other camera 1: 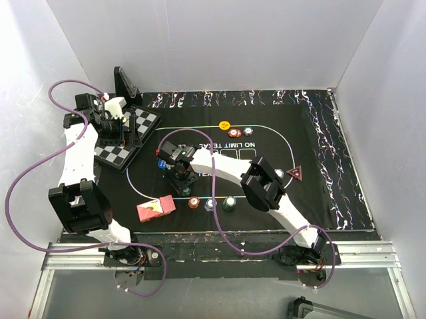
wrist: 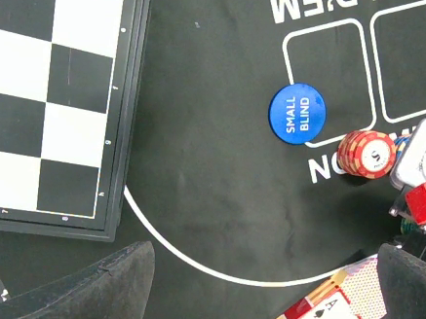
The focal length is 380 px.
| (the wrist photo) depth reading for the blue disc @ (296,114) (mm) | 316 |
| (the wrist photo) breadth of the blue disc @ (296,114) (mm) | 50 |
